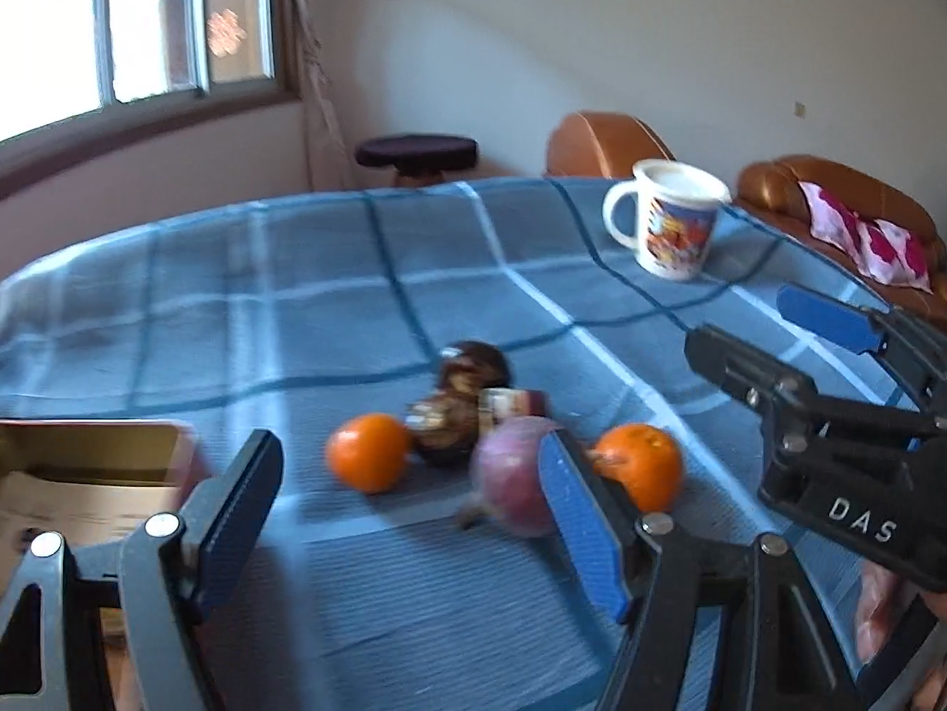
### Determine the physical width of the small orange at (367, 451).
The small orange at (367, 451): about 0.035 meters.

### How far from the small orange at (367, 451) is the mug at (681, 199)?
That's roughly 0.333 meters.

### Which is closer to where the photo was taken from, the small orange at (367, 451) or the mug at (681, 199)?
Closer: the small orange

